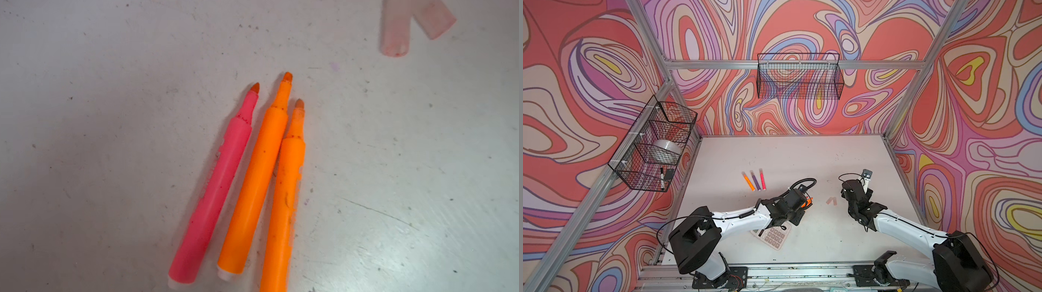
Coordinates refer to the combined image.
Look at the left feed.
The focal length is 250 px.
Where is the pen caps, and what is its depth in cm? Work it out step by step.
Location: (396, 22)
Opposite edges: (382, 23), (410, 23)
Span in the image = 410 - 382 = 28 px
Physical span ≈ 2.0 cm
Depth = focal length * physical span / span in the image = 250 * 2.0 / 28 = 17.9 cm
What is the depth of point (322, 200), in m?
0.158
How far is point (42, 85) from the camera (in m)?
0.164
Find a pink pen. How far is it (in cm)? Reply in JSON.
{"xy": [213, 196], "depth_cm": 14.4}
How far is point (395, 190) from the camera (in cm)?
16.0
